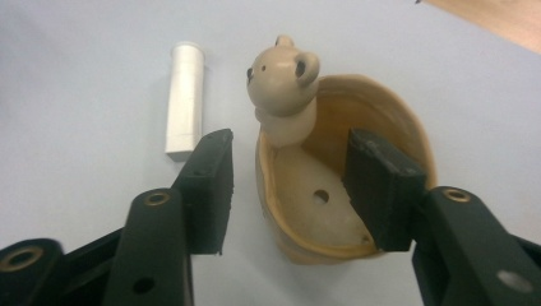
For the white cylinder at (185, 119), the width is 0.8 in.
